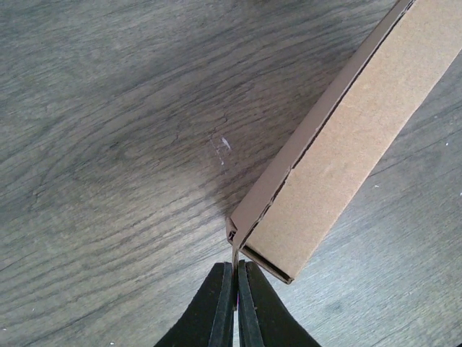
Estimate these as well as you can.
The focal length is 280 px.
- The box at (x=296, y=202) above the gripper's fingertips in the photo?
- yes
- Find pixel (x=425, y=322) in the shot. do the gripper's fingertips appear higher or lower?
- higher
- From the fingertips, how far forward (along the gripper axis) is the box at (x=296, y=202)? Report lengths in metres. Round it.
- 0.03 m
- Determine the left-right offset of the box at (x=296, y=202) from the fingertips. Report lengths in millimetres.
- right: 24 mm
